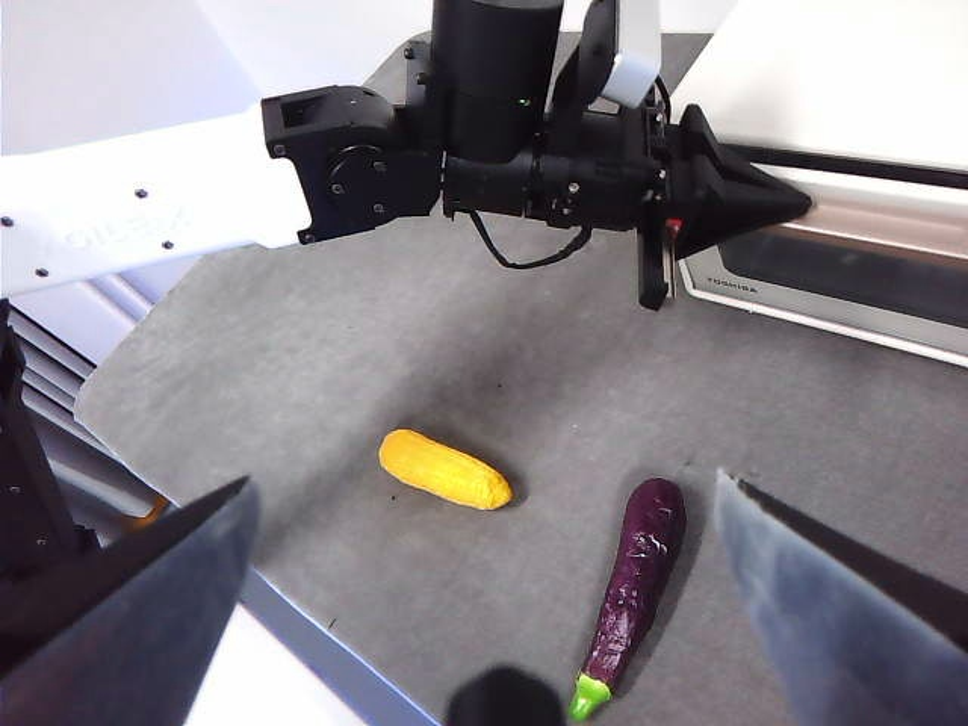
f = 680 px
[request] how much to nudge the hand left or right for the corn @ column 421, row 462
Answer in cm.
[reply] 6.2 cm left
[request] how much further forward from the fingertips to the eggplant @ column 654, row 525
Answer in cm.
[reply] 28.0 cm
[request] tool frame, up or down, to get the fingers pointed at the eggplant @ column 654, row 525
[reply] Down
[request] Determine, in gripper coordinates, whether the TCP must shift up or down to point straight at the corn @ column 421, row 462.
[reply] Down
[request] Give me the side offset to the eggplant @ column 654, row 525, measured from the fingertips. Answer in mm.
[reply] 109 mm right
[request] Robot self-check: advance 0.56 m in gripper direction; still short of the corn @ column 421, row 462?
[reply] No
